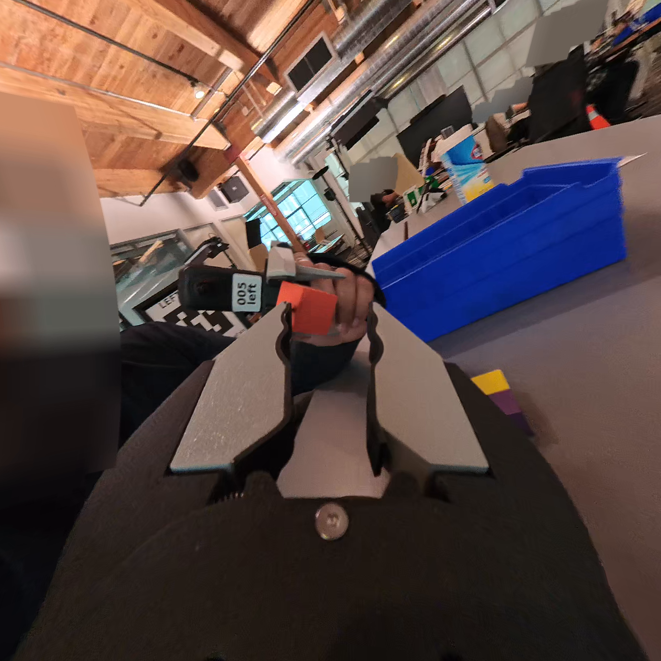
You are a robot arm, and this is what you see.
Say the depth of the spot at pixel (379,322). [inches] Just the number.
4.6

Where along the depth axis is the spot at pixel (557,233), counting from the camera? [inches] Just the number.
11.2

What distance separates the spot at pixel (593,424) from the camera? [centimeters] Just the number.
18.4

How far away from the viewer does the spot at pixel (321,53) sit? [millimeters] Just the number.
3475

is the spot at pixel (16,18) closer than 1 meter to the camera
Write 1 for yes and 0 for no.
0

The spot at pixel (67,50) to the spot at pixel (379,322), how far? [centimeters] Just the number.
408.4

